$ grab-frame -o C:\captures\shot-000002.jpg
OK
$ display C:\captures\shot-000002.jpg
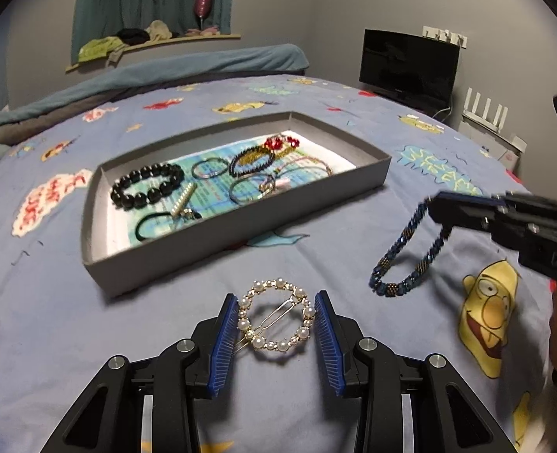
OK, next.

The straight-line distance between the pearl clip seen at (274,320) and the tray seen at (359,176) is 15.2 centimeters.
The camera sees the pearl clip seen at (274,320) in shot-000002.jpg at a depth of 13.2 centimeters.
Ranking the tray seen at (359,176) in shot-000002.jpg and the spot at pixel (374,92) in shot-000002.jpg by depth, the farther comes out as the spot at pixel (374,92) in shot-000002.jpg.
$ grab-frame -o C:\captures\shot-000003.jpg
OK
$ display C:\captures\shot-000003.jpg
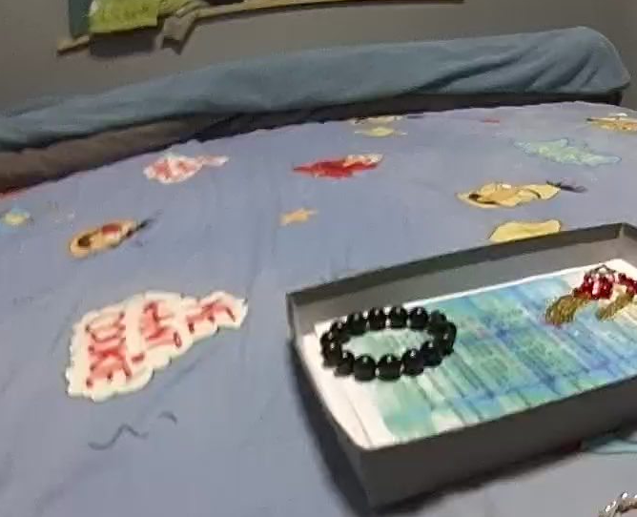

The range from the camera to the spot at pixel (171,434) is 33.1 centimeters.
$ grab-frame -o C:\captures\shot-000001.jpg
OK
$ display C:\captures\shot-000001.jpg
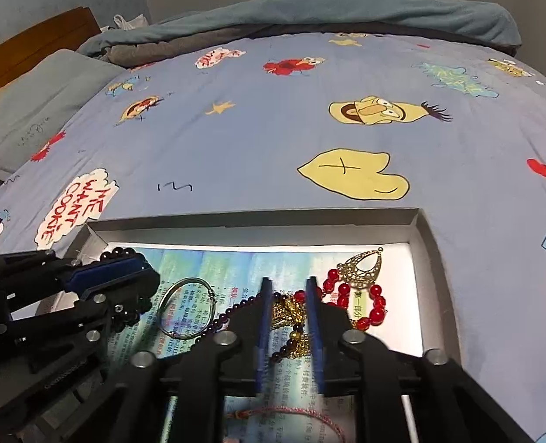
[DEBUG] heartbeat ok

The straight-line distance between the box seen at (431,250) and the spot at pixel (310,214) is 7.8 centimeters.
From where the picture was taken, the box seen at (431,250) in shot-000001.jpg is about 13.3 centimeters away.
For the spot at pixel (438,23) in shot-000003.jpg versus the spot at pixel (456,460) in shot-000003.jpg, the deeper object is the spot at pixel (438,23) in shot-000003.jpg.
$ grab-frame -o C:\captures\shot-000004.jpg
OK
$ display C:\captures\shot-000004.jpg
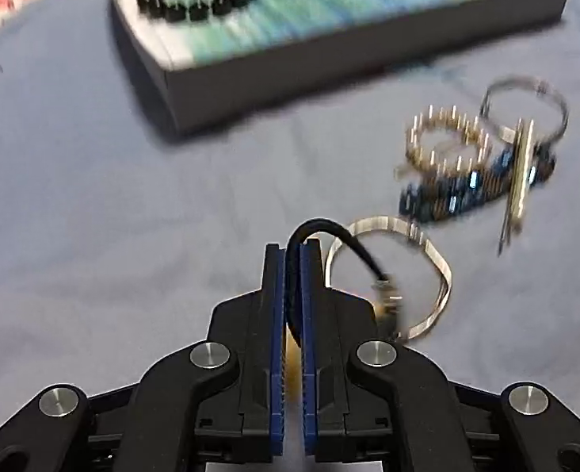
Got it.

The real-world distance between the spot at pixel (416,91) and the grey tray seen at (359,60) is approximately 3.4 centimeters.
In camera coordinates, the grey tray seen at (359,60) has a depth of 23.6 centimeters.
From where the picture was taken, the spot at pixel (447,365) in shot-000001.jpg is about 5.9 centimeters away.
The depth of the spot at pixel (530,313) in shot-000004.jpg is 16.4 centimeters.
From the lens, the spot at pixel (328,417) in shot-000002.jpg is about 8.9 centimeters away.
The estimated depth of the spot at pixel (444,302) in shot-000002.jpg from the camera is 13.7 centimeters.
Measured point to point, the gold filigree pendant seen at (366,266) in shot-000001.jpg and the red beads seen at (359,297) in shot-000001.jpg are 2.2 centimeters apart.
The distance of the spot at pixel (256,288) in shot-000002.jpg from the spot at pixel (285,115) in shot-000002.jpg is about 30.1 centimeters.
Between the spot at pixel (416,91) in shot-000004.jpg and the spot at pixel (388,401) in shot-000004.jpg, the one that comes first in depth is the spot at pixel (388,401) in shot-000004.jpg.
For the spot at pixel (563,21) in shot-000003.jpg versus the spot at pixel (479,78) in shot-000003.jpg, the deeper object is the spot at pixel (563,21) in shot-000003.jpg.
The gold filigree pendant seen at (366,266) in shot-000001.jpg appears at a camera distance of 16.5 centimeters.
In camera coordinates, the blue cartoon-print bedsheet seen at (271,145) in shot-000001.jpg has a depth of 28.9 centimeters.
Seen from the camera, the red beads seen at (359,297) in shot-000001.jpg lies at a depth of 15.3 centimeters.
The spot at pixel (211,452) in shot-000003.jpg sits 31.2 centimeters from the camera.
